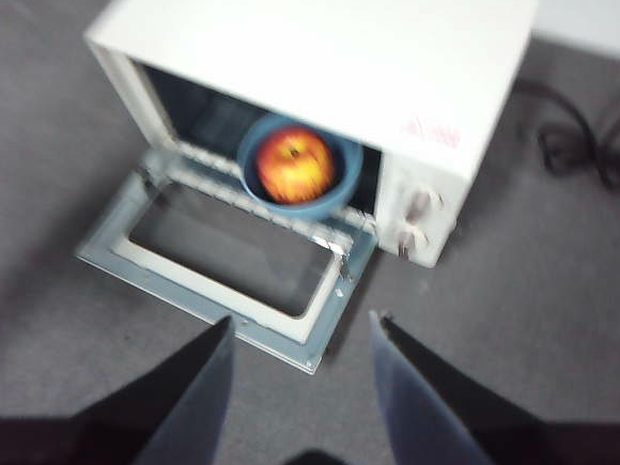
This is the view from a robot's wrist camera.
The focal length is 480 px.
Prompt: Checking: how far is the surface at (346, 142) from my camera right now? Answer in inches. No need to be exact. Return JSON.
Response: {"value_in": 18}

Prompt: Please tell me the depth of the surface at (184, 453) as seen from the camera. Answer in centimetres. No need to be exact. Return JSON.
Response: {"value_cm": 9}

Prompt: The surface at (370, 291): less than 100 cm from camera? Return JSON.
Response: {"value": true}

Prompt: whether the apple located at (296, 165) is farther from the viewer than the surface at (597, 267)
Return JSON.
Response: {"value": false}

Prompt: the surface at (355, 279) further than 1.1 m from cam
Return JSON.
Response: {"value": false}

